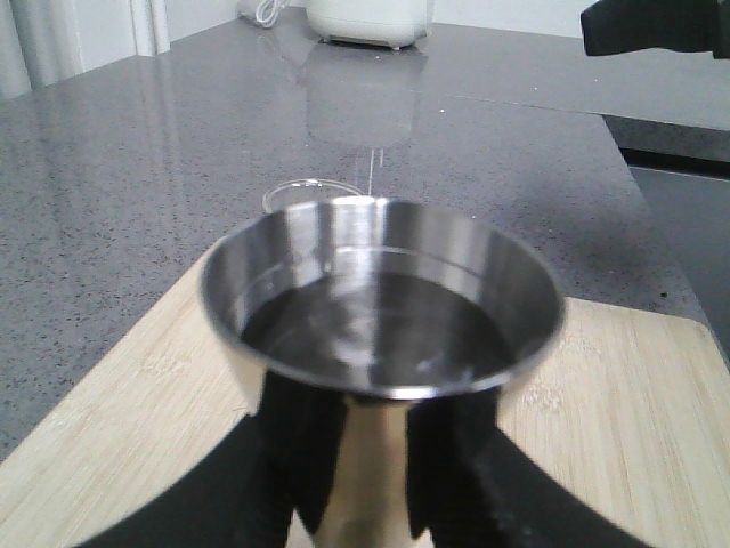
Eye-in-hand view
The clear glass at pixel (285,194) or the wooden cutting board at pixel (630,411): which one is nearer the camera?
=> The wooden cutting board
